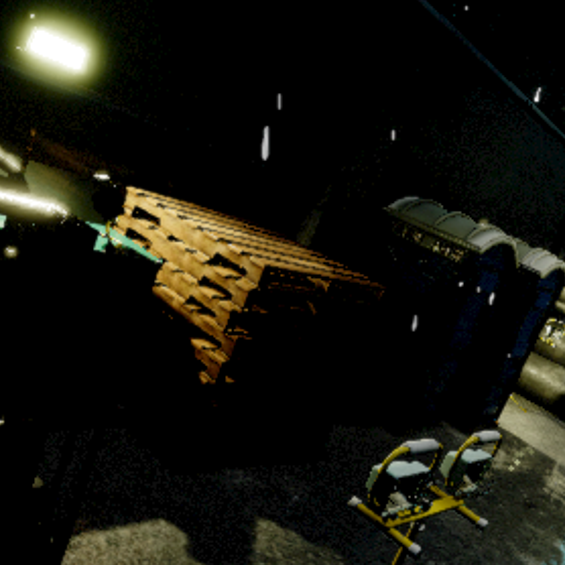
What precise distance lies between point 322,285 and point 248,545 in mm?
2405

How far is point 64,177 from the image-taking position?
261 inches

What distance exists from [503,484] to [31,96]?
6.79 meters

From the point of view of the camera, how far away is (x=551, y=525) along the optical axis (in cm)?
725

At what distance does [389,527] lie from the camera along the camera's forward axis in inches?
117

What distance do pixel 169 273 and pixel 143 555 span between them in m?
2.54

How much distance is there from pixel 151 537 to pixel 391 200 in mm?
6528

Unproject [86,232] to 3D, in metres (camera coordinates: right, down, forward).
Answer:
(-0.80, -0.18, 2.94)

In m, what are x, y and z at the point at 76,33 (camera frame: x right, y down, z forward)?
(-1.68, -2.04, 6.11)

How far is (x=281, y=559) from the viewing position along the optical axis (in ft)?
15.8

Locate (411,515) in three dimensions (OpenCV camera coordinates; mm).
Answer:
(609, 1102, 2890)

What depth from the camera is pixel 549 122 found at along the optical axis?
37.7 ft

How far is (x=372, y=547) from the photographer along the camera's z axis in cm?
542

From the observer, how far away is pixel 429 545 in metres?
5.78

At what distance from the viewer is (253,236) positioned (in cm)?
657

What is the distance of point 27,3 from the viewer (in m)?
5.80
